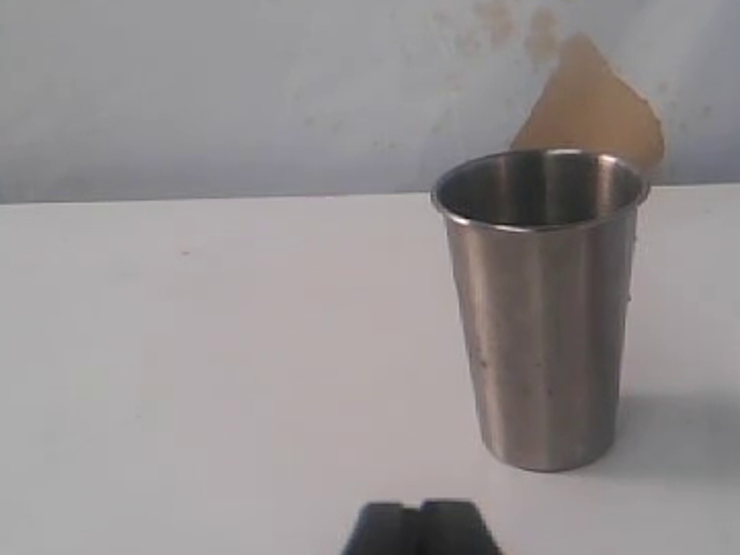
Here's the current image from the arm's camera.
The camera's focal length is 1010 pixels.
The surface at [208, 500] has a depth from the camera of 17 inches.
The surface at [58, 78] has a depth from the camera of 31 inches.
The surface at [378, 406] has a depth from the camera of 19 inches.
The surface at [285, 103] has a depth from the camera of 30 inches.
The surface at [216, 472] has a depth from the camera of 18 inches.
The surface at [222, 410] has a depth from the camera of 20 inches.
